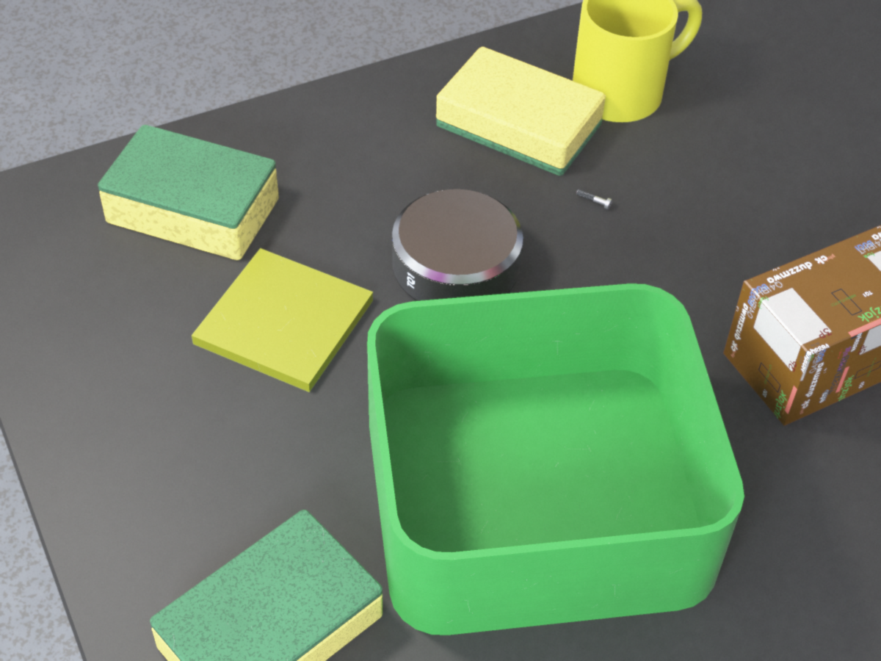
By my estimate, the sponge located at [520, 110] is 39.0 inches from the camera.
Ranking the spot at pixel [313, 11] and the tile located at [283, 319] by depth, the farther comes out as the spot at pixel [313, 11].
The direct distance between the sponge located at [520, 110] and the bin located at [547, 458] works out to 11.1 inches.
The distance from the camera to the spot at pixel [186, 333] comes out to 35.0 inches.
